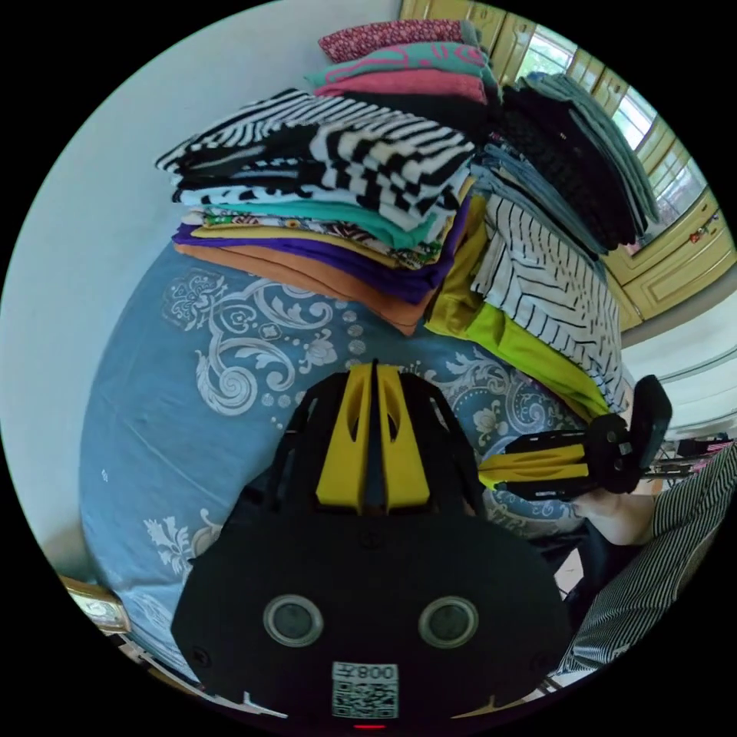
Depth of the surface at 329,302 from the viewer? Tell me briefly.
It's about 38.5 cm away.
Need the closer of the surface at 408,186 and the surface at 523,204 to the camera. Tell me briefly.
I'd say the surface at 408,186.
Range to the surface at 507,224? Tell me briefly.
About 35.2 cm from the camera.
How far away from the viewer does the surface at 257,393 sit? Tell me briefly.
I'd say 34.6 cm.
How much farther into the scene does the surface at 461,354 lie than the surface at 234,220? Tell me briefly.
It's 13.2 cm deeper.
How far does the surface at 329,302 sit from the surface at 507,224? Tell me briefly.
42.7 cm
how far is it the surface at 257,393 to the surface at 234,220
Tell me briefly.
About 29.8 cm.
